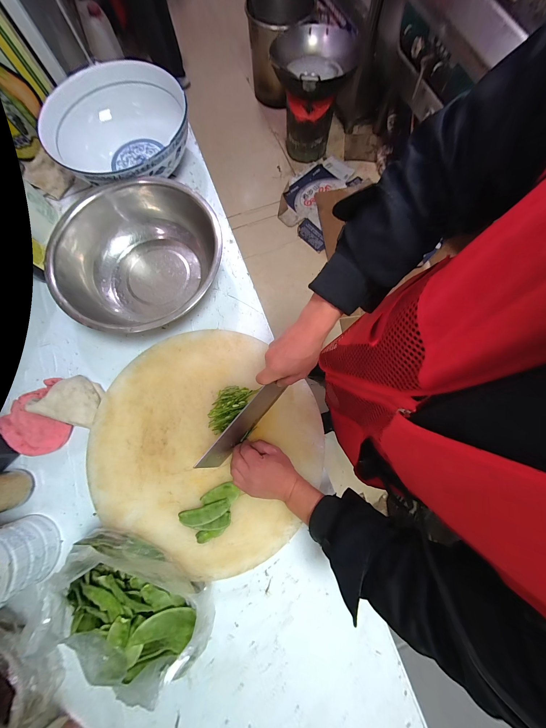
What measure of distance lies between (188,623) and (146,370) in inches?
17.43

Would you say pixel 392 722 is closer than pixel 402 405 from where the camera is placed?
No

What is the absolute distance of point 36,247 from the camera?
582mm

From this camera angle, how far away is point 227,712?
437mm

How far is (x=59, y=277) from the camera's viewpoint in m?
0.522

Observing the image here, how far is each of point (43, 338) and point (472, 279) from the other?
840 millimetres

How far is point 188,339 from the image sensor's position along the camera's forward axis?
1.741 feet

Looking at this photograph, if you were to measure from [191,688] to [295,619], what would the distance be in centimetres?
21.7

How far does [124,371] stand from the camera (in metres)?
0.524

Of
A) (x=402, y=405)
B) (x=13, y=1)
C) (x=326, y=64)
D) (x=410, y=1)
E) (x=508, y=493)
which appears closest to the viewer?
(x=508, y=493)

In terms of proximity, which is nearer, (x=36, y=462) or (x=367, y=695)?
(x=367, y=695)

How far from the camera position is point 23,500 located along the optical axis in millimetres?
510

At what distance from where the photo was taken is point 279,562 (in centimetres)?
48.0

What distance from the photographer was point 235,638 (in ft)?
1.489

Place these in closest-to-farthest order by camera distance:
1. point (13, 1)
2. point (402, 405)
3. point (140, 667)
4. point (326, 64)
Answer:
1. point (402, 405)
2. point (140, 667)
3. point (13, 1)
4. point (326, 64)

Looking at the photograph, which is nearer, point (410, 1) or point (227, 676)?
point (227, 676)

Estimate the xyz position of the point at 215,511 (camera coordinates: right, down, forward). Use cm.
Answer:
(-10.5, 26.8, 44.3)

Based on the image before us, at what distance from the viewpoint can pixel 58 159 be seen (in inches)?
22.59

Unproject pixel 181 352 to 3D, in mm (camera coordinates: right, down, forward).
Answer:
(-197, -25, 525)

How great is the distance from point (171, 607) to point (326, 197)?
2.116 m

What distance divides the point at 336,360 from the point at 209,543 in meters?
0.416

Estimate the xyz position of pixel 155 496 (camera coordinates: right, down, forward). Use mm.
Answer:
(-225, 253, 468)

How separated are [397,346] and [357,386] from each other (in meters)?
0.126
